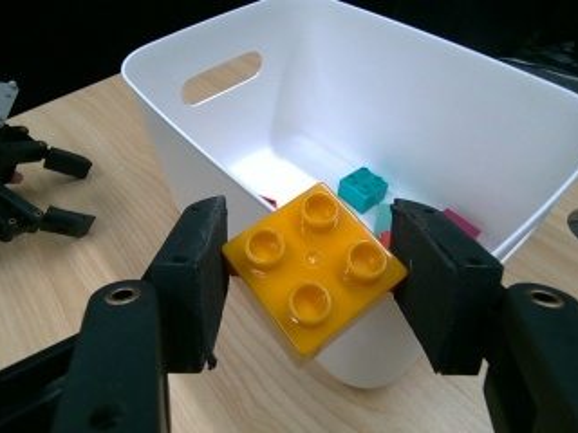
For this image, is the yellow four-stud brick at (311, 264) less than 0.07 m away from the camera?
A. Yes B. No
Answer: B
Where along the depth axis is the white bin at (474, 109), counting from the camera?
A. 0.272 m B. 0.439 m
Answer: A
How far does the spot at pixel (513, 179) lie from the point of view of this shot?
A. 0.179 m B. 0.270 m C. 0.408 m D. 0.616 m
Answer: B
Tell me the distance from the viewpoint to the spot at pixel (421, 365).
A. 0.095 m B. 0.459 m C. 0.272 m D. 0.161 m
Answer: C
